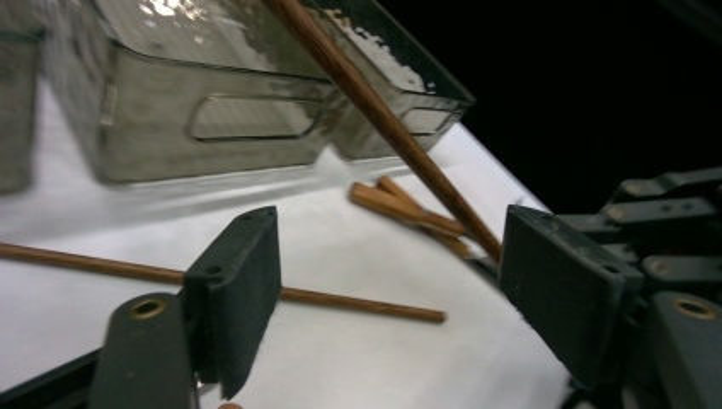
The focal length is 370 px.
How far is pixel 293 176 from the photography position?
10.50 inches

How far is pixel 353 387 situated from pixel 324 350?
2.3 centimetres

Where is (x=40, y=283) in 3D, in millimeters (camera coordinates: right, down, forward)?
(-123, 30, 140)

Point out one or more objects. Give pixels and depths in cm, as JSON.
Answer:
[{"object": "held chopstick", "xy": [375, 109], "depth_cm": 9.2}]

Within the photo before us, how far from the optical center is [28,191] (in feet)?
0.53

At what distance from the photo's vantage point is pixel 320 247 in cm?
23.5

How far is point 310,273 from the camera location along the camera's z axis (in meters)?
0.22

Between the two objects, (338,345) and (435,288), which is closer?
(338,345)

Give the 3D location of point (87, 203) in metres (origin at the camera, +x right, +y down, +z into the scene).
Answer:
(-0.127, -0.001, 0.171)

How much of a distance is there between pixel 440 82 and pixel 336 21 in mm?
176

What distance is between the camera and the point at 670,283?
120 mm

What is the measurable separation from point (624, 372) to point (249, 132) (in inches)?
9.69

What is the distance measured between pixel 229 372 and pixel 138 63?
12.7 cm

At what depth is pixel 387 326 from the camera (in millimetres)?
221

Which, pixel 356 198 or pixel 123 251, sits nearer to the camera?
pixel 123 251

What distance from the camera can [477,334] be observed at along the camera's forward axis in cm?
26.1

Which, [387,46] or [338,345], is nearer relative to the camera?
[338,345]

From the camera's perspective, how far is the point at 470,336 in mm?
256
